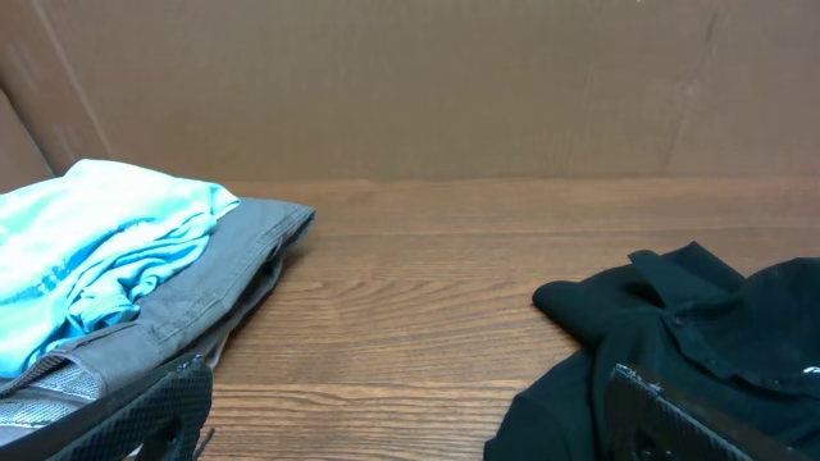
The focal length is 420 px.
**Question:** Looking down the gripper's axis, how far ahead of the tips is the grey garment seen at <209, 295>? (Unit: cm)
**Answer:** roughly 17.6 centimetres

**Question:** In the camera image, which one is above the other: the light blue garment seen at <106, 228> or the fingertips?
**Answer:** the light blue garment seen at <106, 228>

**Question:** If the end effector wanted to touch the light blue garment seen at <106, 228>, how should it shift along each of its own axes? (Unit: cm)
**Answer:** left 22.7 centimetres, down 6.0 centimetres, forward 20.5 centimetres

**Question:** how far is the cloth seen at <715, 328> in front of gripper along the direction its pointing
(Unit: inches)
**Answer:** roughly 7.2 inches

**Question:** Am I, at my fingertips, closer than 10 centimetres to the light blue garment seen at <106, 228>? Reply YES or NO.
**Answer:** NO

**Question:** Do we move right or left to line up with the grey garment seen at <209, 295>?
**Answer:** left

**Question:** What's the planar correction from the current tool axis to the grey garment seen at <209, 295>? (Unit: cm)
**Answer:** left 14.5 centimetres, down 9.9 centimetres

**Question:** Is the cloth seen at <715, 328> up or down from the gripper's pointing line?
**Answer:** down

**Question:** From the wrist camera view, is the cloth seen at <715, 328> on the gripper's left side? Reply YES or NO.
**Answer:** NO

